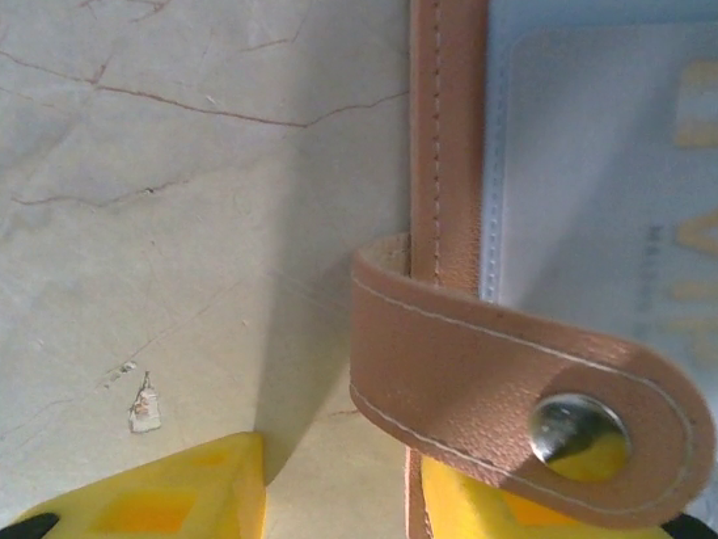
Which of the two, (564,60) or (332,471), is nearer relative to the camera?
(564,60)

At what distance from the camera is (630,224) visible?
0.239 ft

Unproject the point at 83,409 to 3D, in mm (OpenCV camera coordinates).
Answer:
(-47, 24, 86)

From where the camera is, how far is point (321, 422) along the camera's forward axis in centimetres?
9.1

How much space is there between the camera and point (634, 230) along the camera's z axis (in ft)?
0.240

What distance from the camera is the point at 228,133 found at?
0.075 m

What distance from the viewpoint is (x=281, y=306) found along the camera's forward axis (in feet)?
0.274

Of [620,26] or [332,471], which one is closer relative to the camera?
[620,26]

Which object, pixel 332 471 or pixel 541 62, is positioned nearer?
pixel 541 62

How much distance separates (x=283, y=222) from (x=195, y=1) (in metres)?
0.033

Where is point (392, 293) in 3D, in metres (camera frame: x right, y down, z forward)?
(0.004, 0.003, 0.061)

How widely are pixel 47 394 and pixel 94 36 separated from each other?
0.058 m

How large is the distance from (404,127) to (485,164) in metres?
0.013

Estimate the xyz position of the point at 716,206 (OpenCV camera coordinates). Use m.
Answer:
(0.050, -0.009, 0.072)

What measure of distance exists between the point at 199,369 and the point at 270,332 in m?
0.014

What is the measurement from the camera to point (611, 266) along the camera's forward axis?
74 mm

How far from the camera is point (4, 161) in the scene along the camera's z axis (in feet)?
0.240

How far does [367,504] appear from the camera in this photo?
0.318ft

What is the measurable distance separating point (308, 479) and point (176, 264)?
0.151 ft

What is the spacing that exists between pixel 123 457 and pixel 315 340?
41 millimetres

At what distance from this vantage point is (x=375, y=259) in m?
0.081
